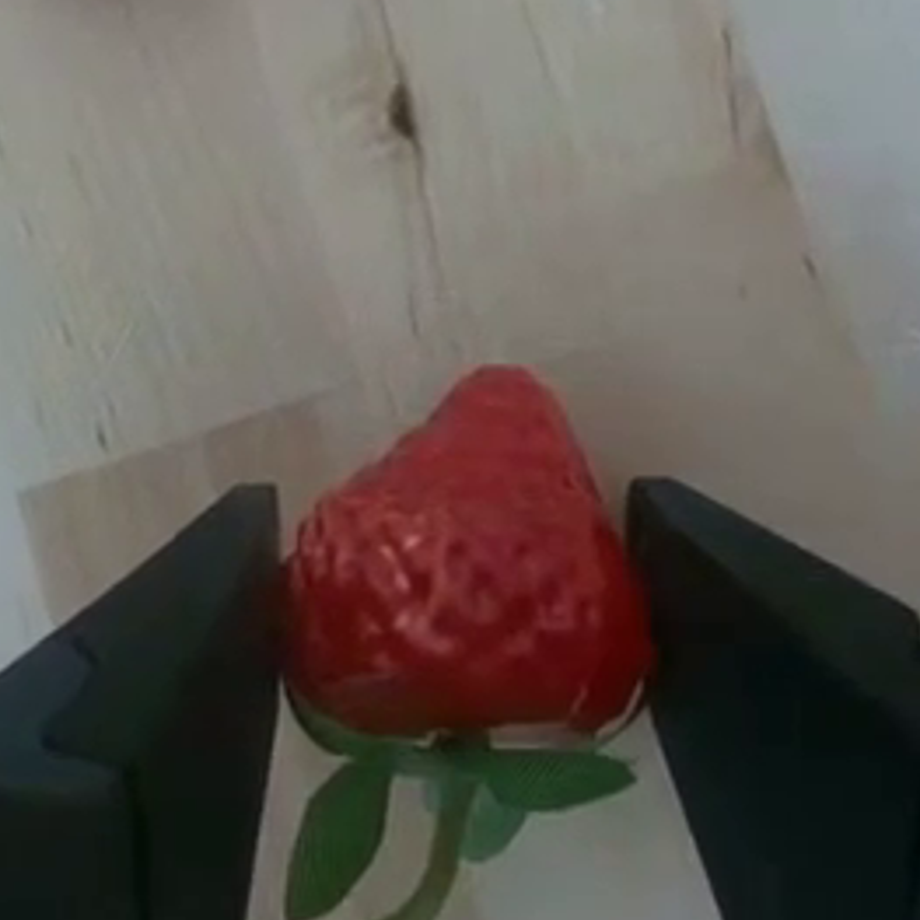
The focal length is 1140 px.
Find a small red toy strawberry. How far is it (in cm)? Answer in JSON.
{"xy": [470, 634], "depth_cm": 8.7}
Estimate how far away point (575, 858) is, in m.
0.113
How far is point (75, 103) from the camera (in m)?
0.129
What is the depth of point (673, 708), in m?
0.093
